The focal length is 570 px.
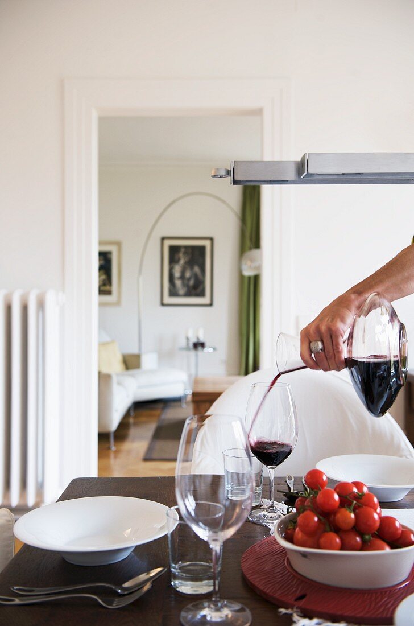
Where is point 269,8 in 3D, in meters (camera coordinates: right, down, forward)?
(0.30, -1.48, 2.79)

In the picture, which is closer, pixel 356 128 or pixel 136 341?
pixel 356 128

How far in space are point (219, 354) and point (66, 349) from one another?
181 inches

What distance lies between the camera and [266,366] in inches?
111

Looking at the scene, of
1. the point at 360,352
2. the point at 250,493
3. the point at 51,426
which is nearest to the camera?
the point at 250,493

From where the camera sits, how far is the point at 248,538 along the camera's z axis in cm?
95

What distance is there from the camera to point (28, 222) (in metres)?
2.84

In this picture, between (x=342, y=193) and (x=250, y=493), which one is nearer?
(x=250, y=493)

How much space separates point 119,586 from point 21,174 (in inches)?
96.4

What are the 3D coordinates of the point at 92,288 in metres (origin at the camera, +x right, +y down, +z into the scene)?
(-0.57, -0.12, 2.86)

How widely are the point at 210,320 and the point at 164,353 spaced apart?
2.39 ft

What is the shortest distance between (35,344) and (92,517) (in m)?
1.94

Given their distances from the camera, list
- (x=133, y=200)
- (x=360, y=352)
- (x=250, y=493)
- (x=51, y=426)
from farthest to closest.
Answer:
1. (x=133, y=200)
2. (x=51, y=426)
3. (x=360, y=352)
4. (x=250, y=493)

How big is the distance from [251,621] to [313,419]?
1139 mm

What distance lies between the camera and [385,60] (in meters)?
2.79

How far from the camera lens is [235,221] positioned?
24.1 ft

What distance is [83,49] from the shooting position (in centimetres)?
280

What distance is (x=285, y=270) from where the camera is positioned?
9.26 ft

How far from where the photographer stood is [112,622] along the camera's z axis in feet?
2.24

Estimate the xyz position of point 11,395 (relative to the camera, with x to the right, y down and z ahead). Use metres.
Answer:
(-0.98, 0.41, 2.89)

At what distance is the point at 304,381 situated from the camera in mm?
1814

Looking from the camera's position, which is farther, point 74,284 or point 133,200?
point 133,200

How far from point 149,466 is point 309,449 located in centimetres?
255
